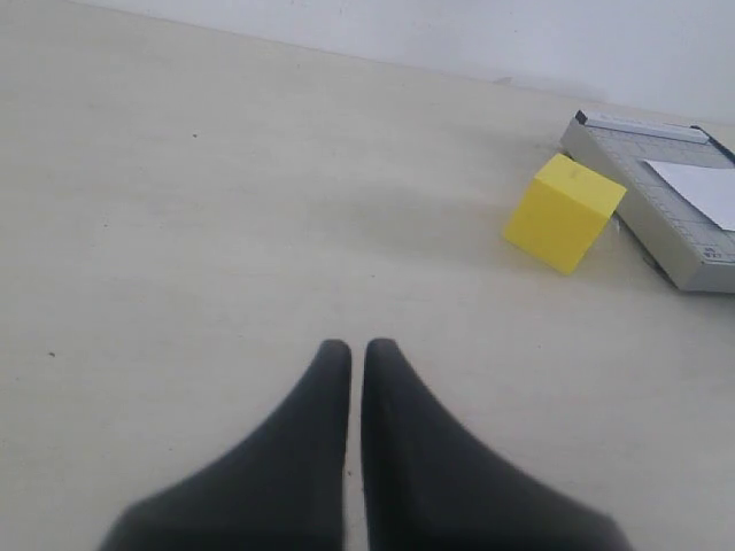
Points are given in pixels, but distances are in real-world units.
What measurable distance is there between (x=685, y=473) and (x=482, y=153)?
1.088 ft

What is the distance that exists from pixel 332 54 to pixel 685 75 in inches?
18.47

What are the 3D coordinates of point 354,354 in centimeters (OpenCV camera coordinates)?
(-0.2, 1.9, 10.6)

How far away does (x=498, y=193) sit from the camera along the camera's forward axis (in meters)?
0.50

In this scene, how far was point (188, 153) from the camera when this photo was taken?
0.44 meters

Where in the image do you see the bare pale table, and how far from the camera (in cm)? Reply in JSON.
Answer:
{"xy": [173, 288], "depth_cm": 32.9}

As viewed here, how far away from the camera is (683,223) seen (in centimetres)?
47.4

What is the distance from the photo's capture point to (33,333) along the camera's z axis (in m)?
0.29

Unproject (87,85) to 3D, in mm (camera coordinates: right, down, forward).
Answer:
(-232, -138, 478)

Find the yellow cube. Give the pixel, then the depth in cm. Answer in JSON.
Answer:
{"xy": [563, 214], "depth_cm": 41.5}

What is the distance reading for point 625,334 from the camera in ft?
1.30

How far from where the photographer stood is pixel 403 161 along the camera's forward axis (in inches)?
19.98

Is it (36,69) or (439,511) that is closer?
(439,511)

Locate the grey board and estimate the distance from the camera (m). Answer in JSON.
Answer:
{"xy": [678, 256], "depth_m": 0.458}

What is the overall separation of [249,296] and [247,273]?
0.063 feet

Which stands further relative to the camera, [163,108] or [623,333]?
[163,108]

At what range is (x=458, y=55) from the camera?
0.68 metres

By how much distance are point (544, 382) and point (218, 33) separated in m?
0.50

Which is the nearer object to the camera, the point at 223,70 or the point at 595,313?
the point at 595,313

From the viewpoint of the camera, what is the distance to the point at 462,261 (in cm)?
41.4
